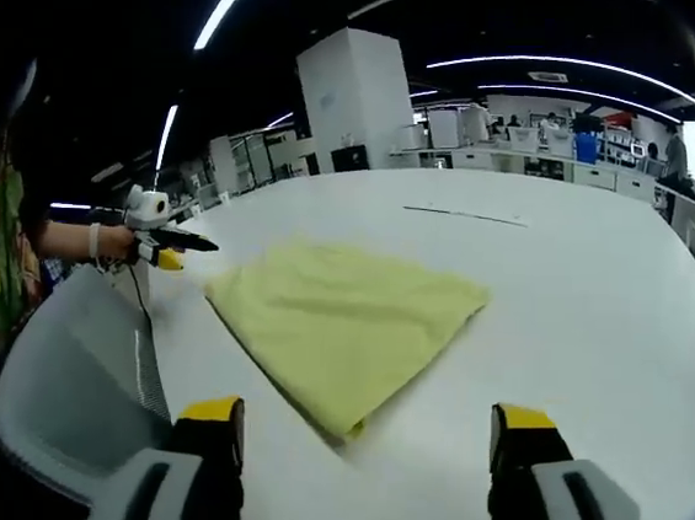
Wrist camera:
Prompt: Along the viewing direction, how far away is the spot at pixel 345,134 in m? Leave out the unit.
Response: 2.8

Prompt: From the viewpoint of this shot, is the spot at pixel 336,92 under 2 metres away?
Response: No

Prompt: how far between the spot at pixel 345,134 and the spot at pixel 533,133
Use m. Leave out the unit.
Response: 2.1

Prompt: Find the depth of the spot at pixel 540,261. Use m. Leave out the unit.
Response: 0.3

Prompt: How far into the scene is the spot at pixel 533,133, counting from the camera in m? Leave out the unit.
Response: 1.6

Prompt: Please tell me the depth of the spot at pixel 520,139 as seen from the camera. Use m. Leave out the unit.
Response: 1.7

